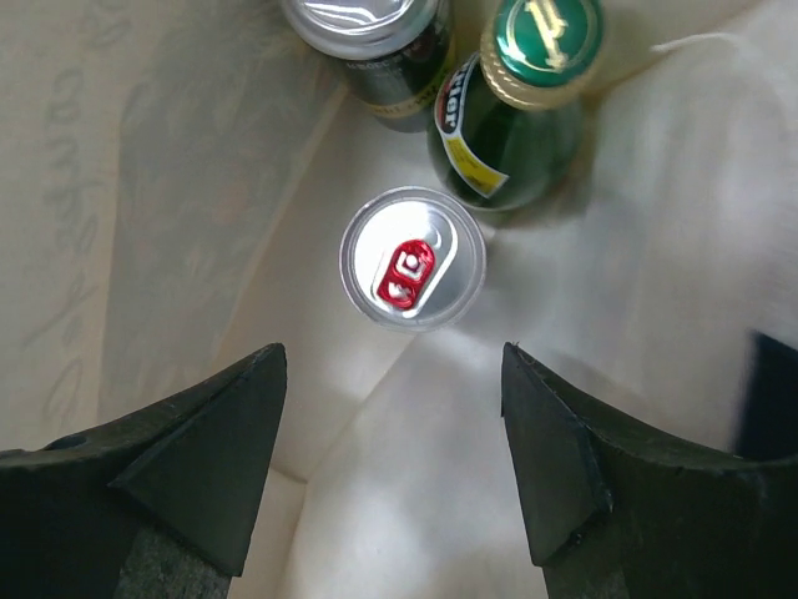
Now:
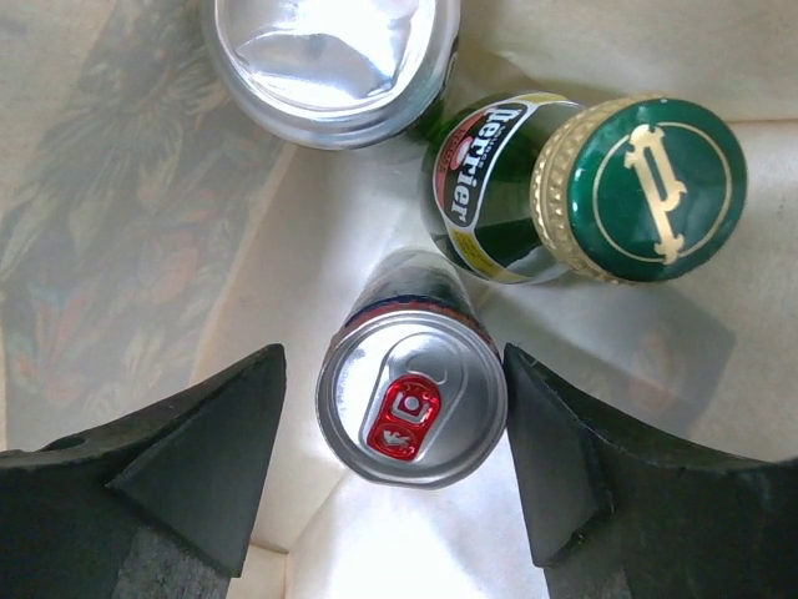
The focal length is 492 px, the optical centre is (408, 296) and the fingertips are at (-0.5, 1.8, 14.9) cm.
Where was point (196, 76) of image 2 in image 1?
[262, 26]
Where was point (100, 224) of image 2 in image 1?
[186, 124]
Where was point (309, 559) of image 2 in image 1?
[324, 489]
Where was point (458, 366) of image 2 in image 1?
[449, 233]
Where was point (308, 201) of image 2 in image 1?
[338, 170]
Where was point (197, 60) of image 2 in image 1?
[264, 12]
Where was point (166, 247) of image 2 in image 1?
[226, 172]
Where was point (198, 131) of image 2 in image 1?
[259, 75]
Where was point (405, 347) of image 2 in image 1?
[408, 218]
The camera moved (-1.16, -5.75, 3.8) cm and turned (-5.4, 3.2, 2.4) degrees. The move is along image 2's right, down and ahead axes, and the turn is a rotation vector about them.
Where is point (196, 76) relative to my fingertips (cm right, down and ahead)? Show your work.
Same point in image 1: (262, 26)
Lens distortion: small
Corrected for the turn = (262, 26) rotated by (5.4, -3.2, -2.4) degrees = (209, -36)
Parallax in y = -36 - 76 = -112 px
Pixels from centre = -36 - 296 = -332 px
Depth = (focal length * move down - pixels from centre * move ahead) / parallax = (492 * (-5.75) - (-332) * 3.8) / (-112) = (-2829 - (-1261.6)) / (-112) = -1567.4 / (-112) = 14.0 cm
Right of the camera = (x - centre x) * depth / focal length = (196 - 408) * 14.0 / 492 = -6.0 cm
Down from the camera = (y - centre y) * depth / focal length = (76 - 296) * 14.0 / 492 = -6.3 cm
Offset = (right, down, depth) - fingertips = (-6.0, -6.3, 14.0) - (-0.5, 1.8, 14.9) = (-5.5, -8.1, -0.9) cm
Between the fingers? no
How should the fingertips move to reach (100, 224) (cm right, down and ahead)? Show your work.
Same point in image 1: (186, 124)
Lens distortion: small
Corrected for the turn = (186, 124) rotated by (5.4, -3.2, -2.4) degrees = (134, 75)
Parallax in y = 75 - 224 = -149 px
Pixels from centre = 75 - 296 = -221 px
Depth = (focal length * move down - pixels from centre * move ahead) / parallax = (492 * (-5.75) - (-221) * 3.8) / (-149) = (-2829 - (-839.8)) / (-149) = -1989.2 / (-149) = 13.4 cm
Right of the camera = (x - centre x) * depth / focal length = (100 - 408) * 13.4 / 492 = -8.4 cm
Down from the camera = (y - centre y) * depth / focal length = (224 - 296) * 13.4 / 492 = -2.0 cm
Offset = (right, down, depth) - fingertips = (-8.4, -2.0, 13.4) - (-0.5, 1.8, 14.9) = (-7.9, -3.8, -1.5) cm
Between the fingers? no
